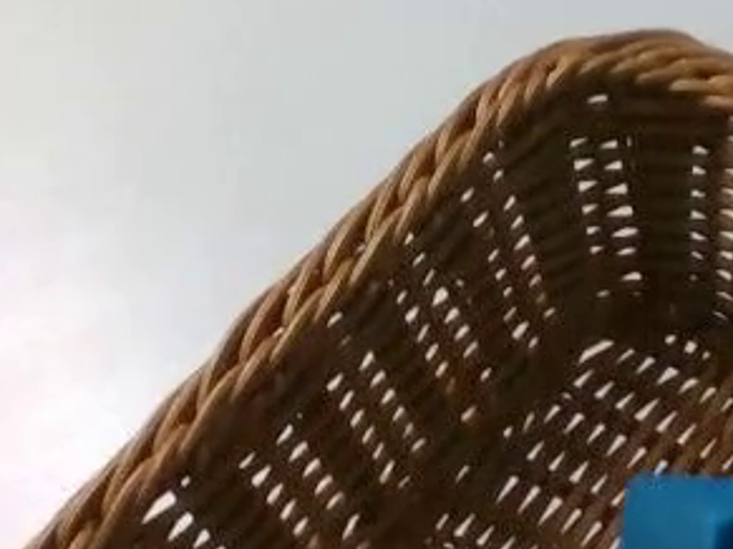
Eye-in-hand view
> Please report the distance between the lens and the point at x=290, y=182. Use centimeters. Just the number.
60.7
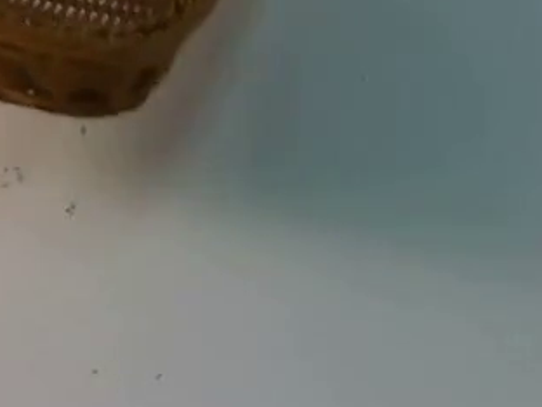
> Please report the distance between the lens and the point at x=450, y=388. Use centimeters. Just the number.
44.6
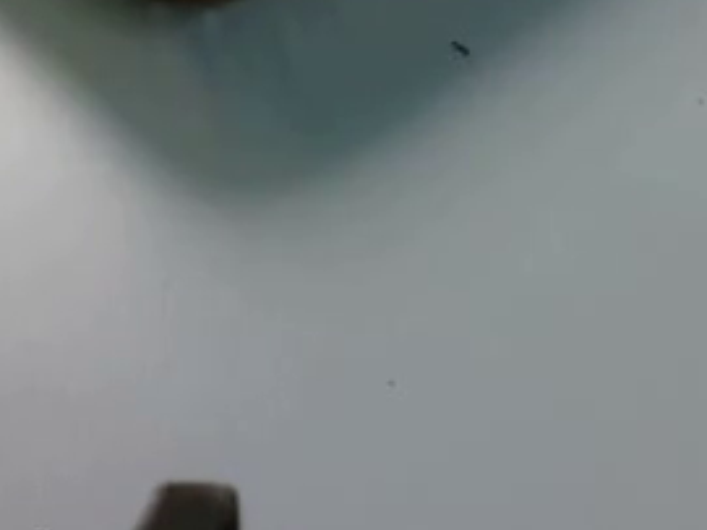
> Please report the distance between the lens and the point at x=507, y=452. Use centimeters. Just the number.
44.6
